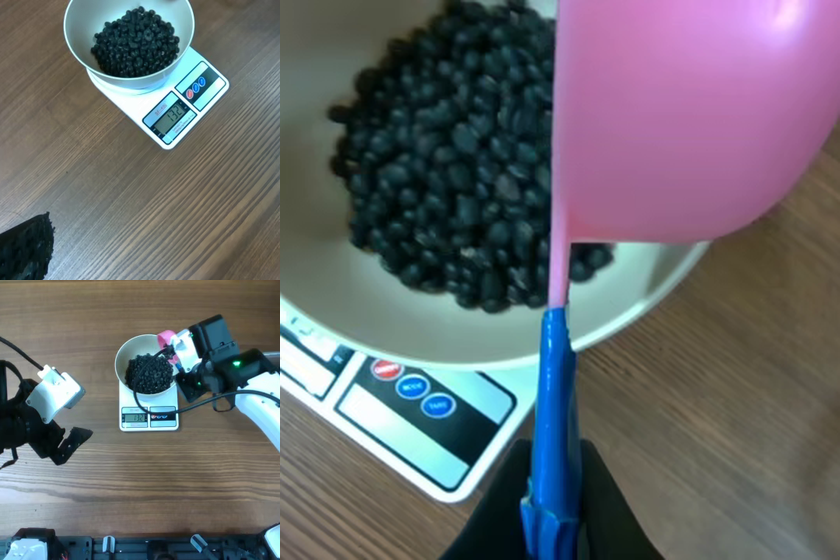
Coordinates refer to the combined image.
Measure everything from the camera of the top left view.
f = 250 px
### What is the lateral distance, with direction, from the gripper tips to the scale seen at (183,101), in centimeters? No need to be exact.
1 centimeter right.

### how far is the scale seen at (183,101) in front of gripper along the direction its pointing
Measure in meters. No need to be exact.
About 0.30 meters.

